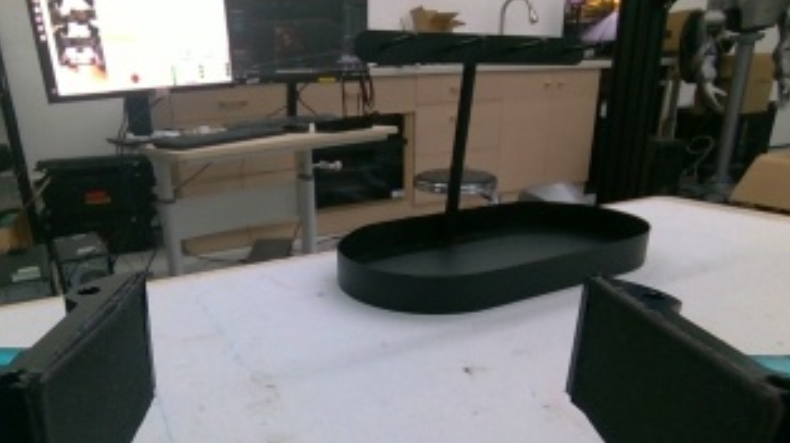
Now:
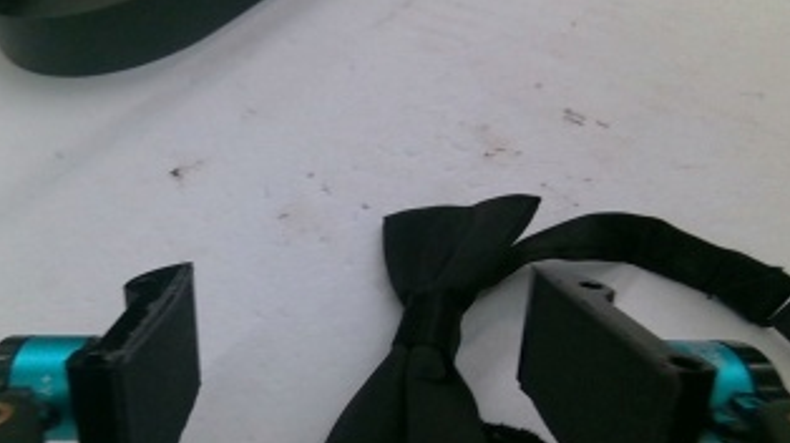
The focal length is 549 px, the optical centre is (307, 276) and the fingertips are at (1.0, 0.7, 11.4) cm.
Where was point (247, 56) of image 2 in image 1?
[513, 325]
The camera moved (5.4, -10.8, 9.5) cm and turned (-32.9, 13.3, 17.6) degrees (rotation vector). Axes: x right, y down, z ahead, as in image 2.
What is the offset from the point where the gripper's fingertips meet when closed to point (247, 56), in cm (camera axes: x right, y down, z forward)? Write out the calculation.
Match in image 1: (513, 325)
Lens distortion: small
With the camera's turn undone = (513, 325) rotated by (32.9, -13.3, -17.6) degrees = (349, -57)
Disparity in y = -57 - 56 = -113 px
Pixels from centre = -57 - 276 = -333 px
Depth = (focal length × move down - pixels from centre × move ahead) / disparity = (549 × (-10.8) - (-333) × 9.5) / (-113) = (-5929.2 - (-3163.5)) / (-113) = -2765.7 / (-113) = 24.5 cm
Right of the camera = (x - centre x) × depth / focal length = (247 - 307) × 24.5 / 549 = -2.7 cm
Down from the camera = (y - centre y) × depth / focal length = (56 - 276) × 24.5 / 549 = -9.8 cm
Offset = (right, down, depth) - fingertips = (-2.7, -9.8, 24.5) - (1.0, 0.7, 11.4) = (-3.7, -10.5, 13.1) cm
Between the fingers? no
